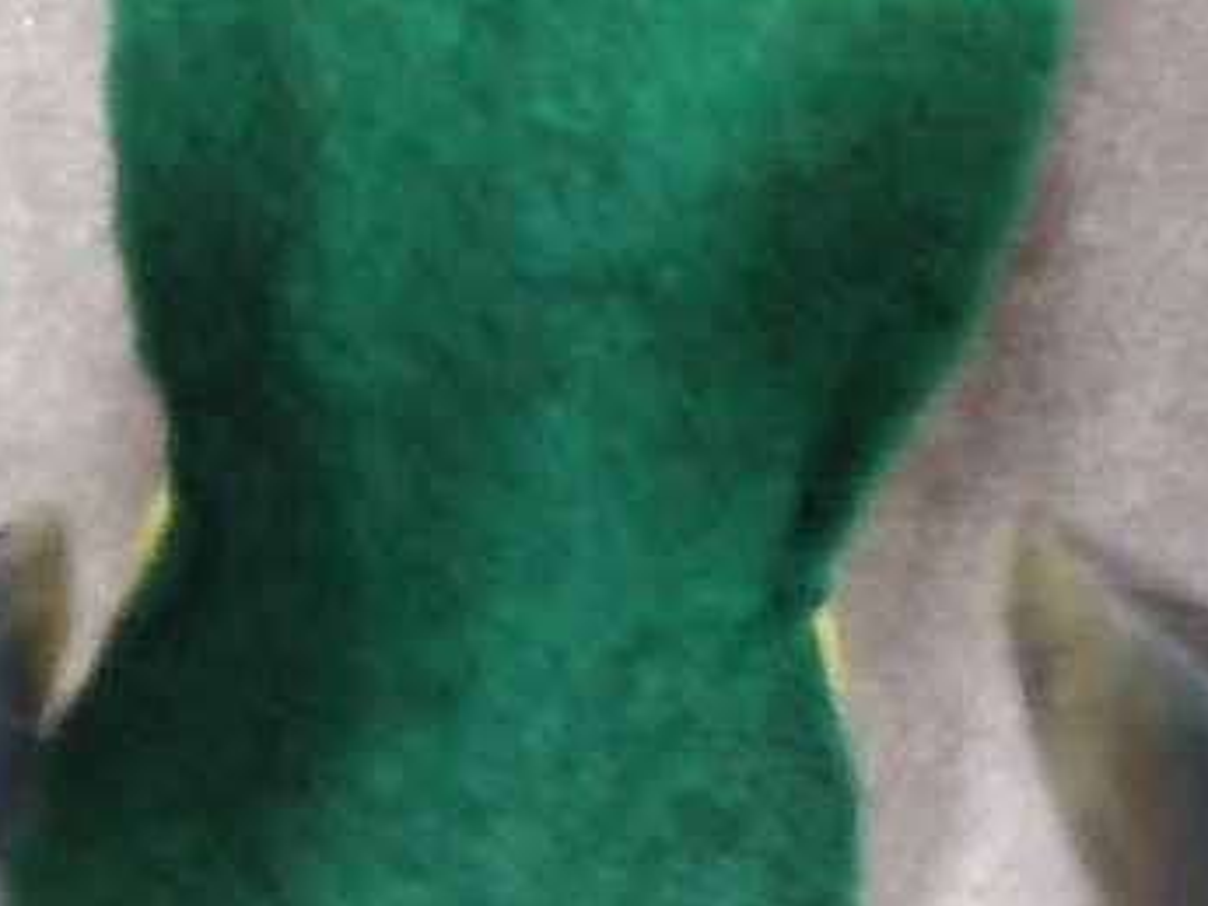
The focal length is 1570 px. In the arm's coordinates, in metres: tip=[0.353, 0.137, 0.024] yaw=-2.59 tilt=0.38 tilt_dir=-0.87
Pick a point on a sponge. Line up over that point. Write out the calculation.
Sponge: pixel (551, 463)
Spot straight below the gripper: (541, 548)
Error right in the picture ≈ 0.002 m
Error up in the picture ≈ 0.011 m
Picture right, in the arm's axes = (cos(yaw), sin(yaw)) = (cos(-2.59), sin(-2.59)) = (-0.852, -0.524)
Picture up, in the arm's axes = (-sin(yaw), cos(yaw)) = (0.524, -0.852)
Move = error right * picture right + error up * picture up = 0.002 * (-0.852, -0.524) + 0.011 * (0.524, -0.852) = (0.004, -0.010) m
Goal = tip + move = (0.353, 0.137) + (0.004, -0.010) = (0.357, 0.127) m
Distance to move = sqrt(0.004^2 + (-0.010)^2) = 0.011 m
Lined up before the move (within 0.02 m)? 0.011 < 0.02, so yes
